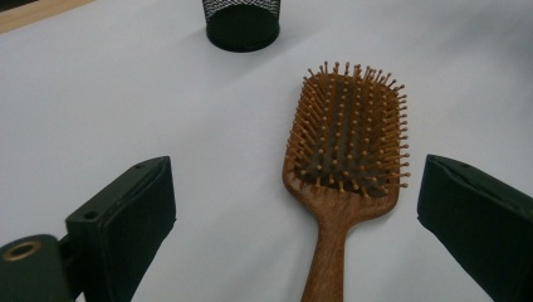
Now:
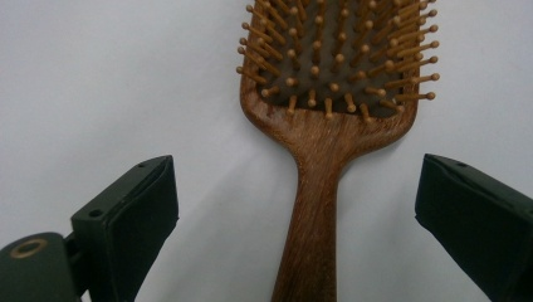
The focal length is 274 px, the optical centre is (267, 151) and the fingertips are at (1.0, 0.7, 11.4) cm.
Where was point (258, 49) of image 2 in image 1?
[297, 146]
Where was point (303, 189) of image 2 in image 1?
[322, 238]
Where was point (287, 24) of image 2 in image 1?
[317, 133]
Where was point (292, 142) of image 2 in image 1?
[315, 207]
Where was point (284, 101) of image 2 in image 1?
[312, 179]
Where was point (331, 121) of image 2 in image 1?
[342, 195]
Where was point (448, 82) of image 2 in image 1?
[416, 178]
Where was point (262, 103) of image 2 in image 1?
[297, 180]
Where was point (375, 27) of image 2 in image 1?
[370, 141]
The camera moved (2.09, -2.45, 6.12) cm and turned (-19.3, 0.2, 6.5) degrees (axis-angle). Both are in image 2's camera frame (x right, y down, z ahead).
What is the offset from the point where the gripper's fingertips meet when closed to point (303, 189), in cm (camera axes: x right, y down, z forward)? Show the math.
In image 1: (322, 238)
Lens distortion: small
With the camera's turn undone = (322, 238) rotated by (19.3, -0.2, -6.5) degrees = (323, 137)
Disparity in y = 137 - 189 = -52 px
Pixels from centre = 137 - 151 = -14 px
Depth = (focal length * move down - pixels from centre * move ahead) / disparity = (274 * (-2.45) - (-14) * 6.12) / (-52) = (-671.3 - (-85.68)) / (-52) = -585.62 / (-52) = 11.3 cm
Right of the camera = (x - centre x) * depth / focal length = (303 - 267) * 11.3 / 274 = 1.5 cm
Down from the camera = (y - centre y) * depth / focal length = (189 - 151) * 11.3 / 274 = 1.6 cm
From the fingertips = (right, down, depth) - fingertips = (1.5, 1.6, 11.3) - (1.0, 0.7, 11.4) = (0.5, 0.9, -0.1) cm
Between the fingers? yes
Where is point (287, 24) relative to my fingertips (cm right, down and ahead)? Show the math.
In image 1: (317, 133)
Lens distortion: small
With the camera's turn undone = (317, 133) rotated by (19.3, -0.2, -6.5) degrees = (312, 28)
Disparity in x = 312 - 287 = 25 px
Pixels from centre = 312 - 267 = 45 px
Depth = (focal length * move right - pixels from centre * move ahead) / disparity = (274 * 2.09 - 45 * 6.12) / 25 = (572.66 - 275.4) / 25 = 297.26 / 25 = 11.9 cm
Right of the camera = (x - centre x) * depth / focal length = (287 - 267) * 11.9 / 274 = 0.9 cm
Down from the camera = (y - centre y) * depth / focal length = (24 - 151) * 11.9 / 274 = -5.5 cm
From the fingertips = (right, down, depth) - fingertips = (0.9, -5.5, 11.9) - (1.0, 0.7, 11.4) = (-0.1, -6.2, 0.5) cm
Between the fingers? no
